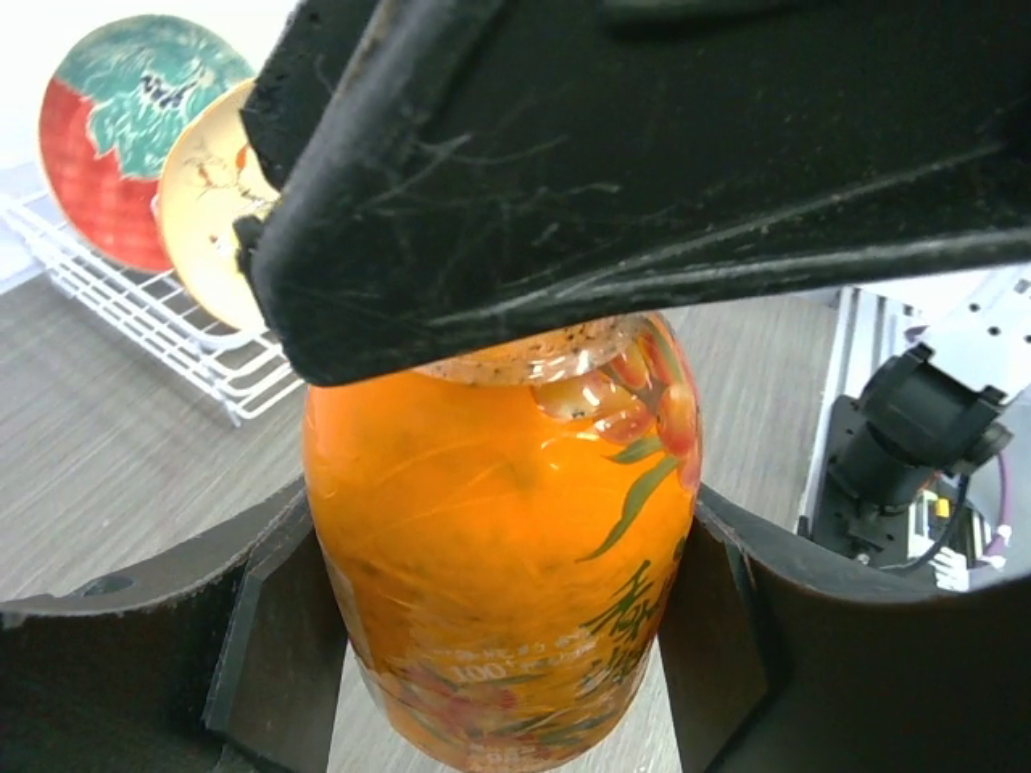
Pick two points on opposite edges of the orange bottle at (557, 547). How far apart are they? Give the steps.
Actual size ≈ 5.6 cm
Opposite edges: (338, 600), (692, 516)
Apparent size = sqrt((692 - 338)^2 + (600 - 516)^2) = 364 px
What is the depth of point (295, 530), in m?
0.10
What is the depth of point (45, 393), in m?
0.49
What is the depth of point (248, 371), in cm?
51.2
